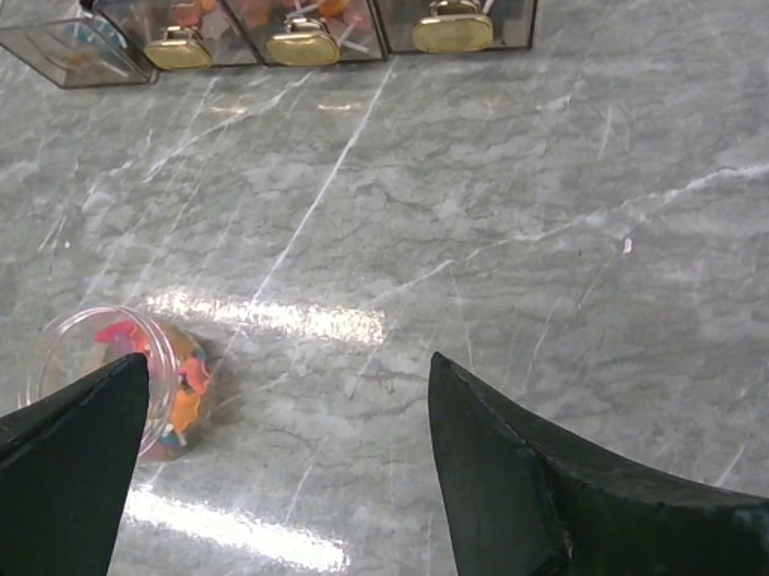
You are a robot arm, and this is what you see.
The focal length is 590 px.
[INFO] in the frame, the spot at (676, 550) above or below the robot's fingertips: below
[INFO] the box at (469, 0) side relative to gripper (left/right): right
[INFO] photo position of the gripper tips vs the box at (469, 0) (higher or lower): lower
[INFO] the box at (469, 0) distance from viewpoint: 28.9 centimetres
